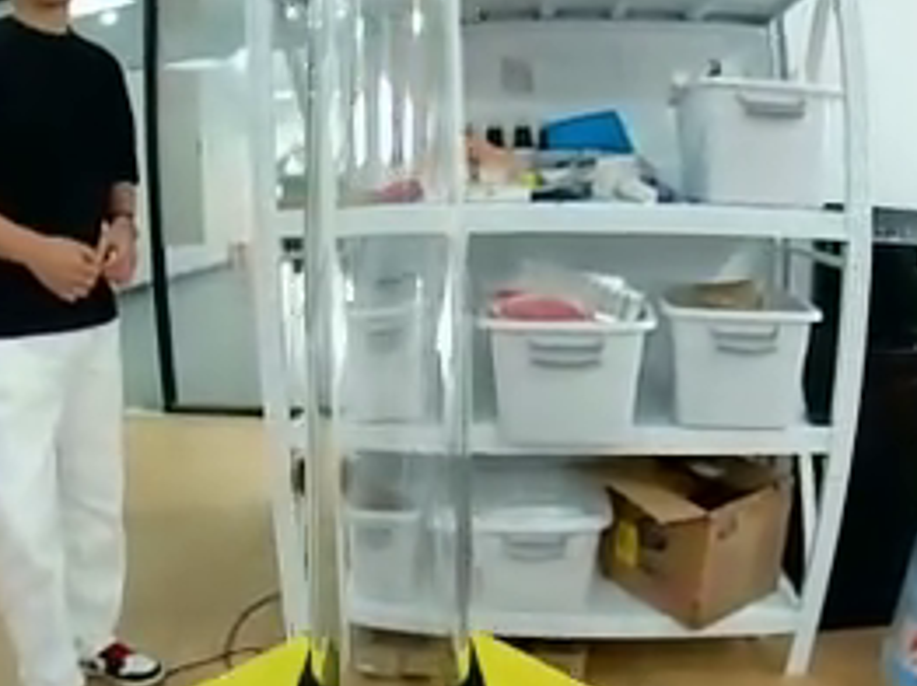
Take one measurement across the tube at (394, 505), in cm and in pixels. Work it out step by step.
Real size ≈ 2.0 cm
Endpoints: (309, 505), (467, 505)
Size in pixels = 467 - 309 = 158 px
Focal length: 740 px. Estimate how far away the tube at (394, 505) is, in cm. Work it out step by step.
Depth = focal length * real size / size in pixels = 740 * 2.0 / 158 = 9.4 cm
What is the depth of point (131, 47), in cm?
331.3
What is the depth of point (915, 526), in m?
1.43
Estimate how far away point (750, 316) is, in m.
1.22
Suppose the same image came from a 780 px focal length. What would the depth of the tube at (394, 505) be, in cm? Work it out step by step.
Depth = focal length * real size / size in pixels = 780 * 2.0 / 158 = 9.9 cm
